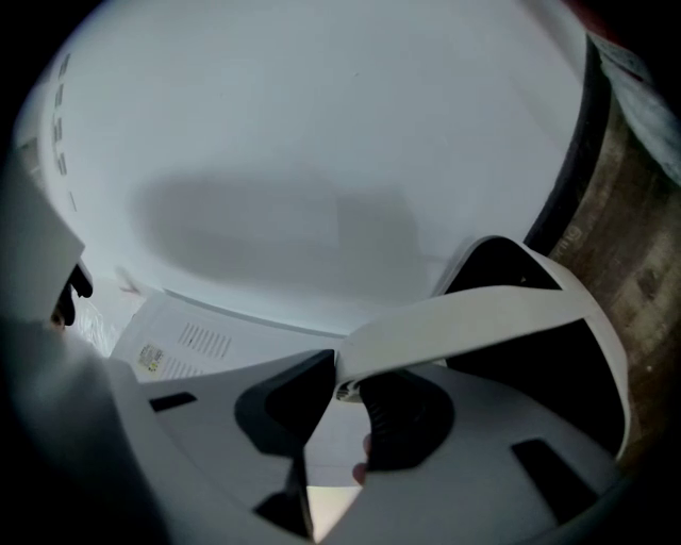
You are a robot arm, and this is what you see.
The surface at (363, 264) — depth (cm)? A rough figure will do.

Its depth is about 21 cm.

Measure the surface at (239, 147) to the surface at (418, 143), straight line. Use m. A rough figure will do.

Somewhere around 0.18 m.

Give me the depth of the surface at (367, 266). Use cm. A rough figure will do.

About 22 cm from the camera.

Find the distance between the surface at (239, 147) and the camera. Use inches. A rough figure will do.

The camera is 5 in from the surface at (239, 147).

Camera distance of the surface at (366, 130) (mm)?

Estimated at 115 mm.

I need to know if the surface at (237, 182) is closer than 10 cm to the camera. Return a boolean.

False

